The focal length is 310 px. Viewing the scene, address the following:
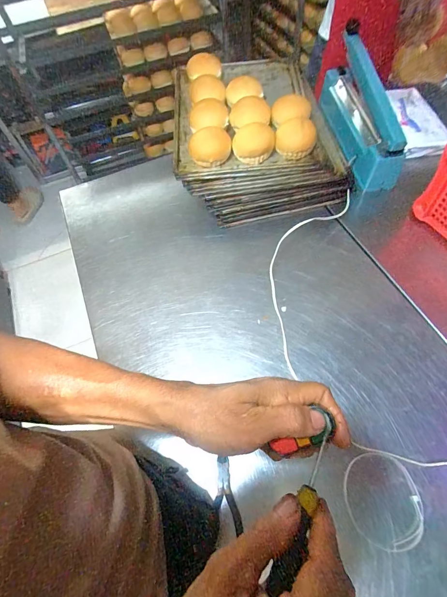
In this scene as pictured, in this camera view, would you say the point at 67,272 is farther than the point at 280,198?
Yes

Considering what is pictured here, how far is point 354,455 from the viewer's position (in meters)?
0.49

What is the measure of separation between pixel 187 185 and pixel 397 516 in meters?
0.70

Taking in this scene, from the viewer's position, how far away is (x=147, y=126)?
146.9cm

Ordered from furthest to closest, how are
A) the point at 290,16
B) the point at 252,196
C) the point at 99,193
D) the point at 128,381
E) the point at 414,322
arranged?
the point at 290,16, the point at 99,193, the point at 252,196, the point at 414,322, the point at 128,381

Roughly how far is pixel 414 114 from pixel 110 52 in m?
1.16

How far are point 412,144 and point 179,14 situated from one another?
1020mm

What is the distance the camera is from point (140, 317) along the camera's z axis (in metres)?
0.65

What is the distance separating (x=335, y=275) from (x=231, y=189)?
0.29 metres

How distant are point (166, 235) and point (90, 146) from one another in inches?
53.19

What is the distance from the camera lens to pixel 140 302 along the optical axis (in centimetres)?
67.1

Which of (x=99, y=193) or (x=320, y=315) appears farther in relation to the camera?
(x=99, y=193)

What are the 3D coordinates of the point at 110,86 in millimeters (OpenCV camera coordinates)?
(-509, -951, 1400)

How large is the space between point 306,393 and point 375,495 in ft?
1.15

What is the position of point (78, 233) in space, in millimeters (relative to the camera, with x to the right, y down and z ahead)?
(-364, -163, 779)

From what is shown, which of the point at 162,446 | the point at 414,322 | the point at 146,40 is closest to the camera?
the point at 162,446

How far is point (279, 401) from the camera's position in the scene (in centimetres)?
23.4

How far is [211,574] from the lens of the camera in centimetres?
18.4

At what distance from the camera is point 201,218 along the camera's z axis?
76.9cm

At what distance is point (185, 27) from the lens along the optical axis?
1.22m

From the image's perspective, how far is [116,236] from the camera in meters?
0.77

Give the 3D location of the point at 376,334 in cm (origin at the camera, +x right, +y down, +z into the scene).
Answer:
(29.4, 6.9, 59.8)

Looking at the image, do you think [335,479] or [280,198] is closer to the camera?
[335,479]
